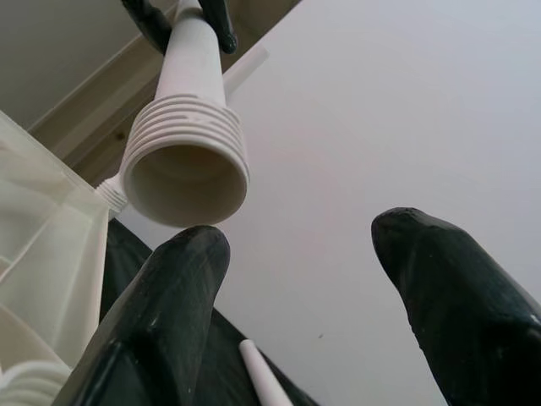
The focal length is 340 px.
Comparing point x=176, y=288 and point x=401, y=229, the more distant object is point x=401, y=229.
Looking through the camera, point x=401, y=256 is about 3.4 in away.
The estimated distance from point x=445, y=291 to point x=176, y=288 is 2.1 in.
Along the camera's viewing axis, point x=445, y=291 is 2.7 in out.
Measured from the camera, point x=204, y=241 is 3.4 in away.
